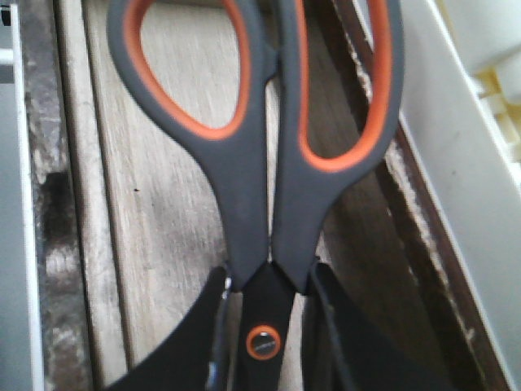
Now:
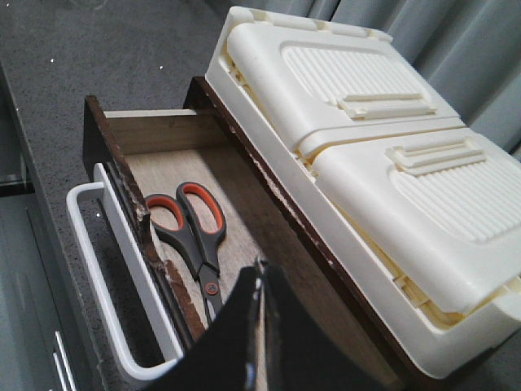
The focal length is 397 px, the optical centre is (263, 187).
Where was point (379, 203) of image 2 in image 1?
out of view
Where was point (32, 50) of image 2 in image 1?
out of view
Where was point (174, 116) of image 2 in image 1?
out of view
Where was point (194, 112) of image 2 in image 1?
out of view
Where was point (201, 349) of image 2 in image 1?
on the gripper
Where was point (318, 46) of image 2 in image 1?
out of view
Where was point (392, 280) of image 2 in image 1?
out of view
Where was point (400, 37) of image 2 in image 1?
out of view
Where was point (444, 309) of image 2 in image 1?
out of view
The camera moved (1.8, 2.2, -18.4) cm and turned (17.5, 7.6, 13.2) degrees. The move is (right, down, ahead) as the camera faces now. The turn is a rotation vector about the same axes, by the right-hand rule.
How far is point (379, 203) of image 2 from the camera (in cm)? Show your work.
Same point in image 1: out of view, so can't triangulate
Depth ≈ 26.4 cm
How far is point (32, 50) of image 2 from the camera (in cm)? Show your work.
Same point in image 1: out of view, so can't triangulate
Depth ≈ 67.6 cm
